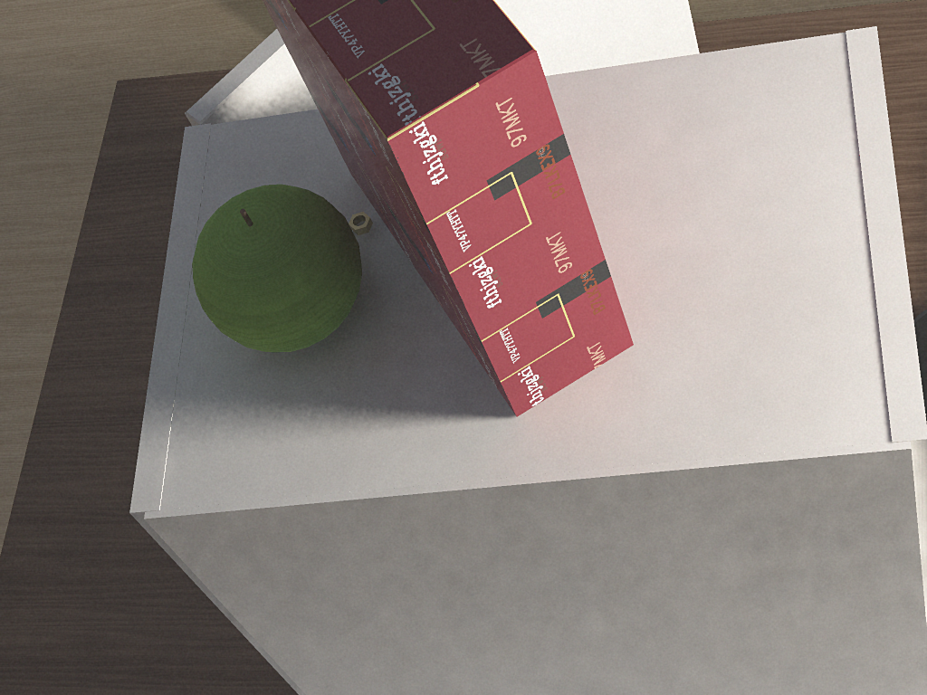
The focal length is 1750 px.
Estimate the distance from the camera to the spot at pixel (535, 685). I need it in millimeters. 964 millimetres
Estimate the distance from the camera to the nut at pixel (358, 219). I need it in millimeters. 856 millimetres
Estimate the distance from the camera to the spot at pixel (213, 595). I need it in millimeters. 880 millimetres
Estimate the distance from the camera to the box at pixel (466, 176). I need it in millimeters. 646 millimetres
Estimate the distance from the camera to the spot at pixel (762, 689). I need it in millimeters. 959 millimetres
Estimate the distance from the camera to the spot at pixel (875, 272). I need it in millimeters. 769 millimetres
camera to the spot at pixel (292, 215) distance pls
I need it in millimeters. 781 millimetres
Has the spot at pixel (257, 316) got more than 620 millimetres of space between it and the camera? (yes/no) Yes
